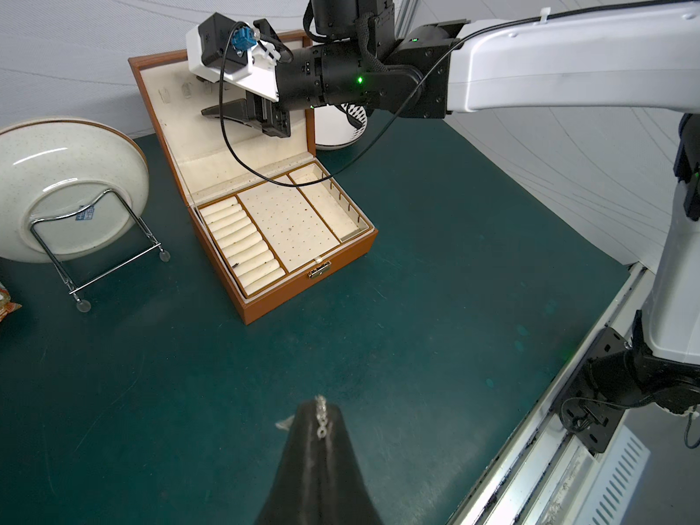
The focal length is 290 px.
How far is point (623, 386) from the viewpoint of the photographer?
17.04 inches

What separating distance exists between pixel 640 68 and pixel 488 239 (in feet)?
1.264

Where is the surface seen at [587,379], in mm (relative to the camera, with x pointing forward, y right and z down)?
(471, 342, 158)

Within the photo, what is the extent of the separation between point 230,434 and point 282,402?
6.6 centimetres

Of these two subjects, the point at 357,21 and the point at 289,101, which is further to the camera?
the point at 289,101

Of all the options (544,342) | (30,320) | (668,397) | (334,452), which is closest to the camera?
(334,452)

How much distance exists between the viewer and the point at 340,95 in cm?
28.3

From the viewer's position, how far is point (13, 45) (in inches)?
12.54

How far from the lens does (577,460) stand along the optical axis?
42.4 cm

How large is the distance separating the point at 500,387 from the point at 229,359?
37.8cm

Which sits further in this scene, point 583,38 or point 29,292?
point 29,292

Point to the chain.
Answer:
(321, 421)

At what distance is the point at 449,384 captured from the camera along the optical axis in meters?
0.429

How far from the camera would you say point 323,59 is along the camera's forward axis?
270 mm

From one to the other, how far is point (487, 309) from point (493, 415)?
15.1 centimetres

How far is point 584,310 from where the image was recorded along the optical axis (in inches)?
21.92

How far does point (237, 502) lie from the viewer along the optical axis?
306mm

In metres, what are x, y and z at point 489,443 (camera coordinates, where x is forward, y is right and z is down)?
(0.405, 0.176, 0.217)
